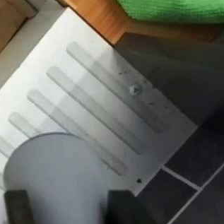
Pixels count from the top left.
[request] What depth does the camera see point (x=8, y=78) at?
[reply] 31.3cm.
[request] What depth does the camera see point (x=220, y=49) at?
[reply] 23.6cm.
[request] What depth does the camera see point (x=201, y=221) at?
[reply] 28.5cm.
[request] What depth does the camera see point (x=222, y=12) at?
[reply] 28.8cm.
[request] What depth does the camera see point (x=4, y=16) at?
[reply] 39.8cm.
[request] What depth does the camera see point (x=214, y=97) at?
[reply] 26.3cm.
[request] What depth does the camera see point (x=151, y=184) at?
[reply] 34.2cm.
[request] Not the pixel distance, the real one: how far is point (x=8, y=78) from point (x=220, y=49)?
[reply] 13.1cm.
